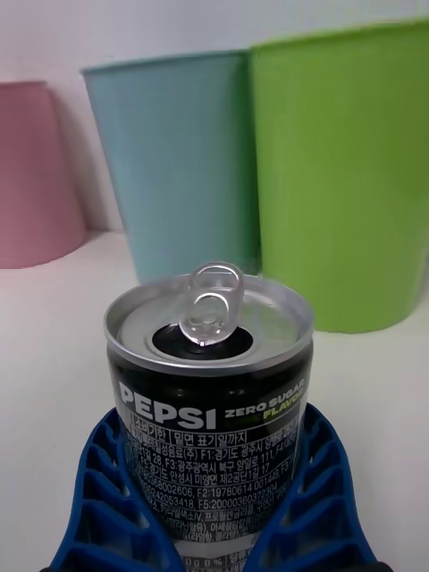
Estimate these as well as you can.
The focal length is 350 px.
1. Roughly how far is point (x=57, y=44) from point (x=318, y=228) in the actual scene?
~43.5 cm.
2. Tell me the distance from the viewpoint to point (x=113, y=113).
~28.9 cm.
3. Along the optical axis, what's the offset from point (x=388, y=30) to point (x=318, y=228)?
~7.6 cm.
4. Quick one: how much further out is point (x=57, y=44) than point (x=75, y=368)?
~15.2 cm.
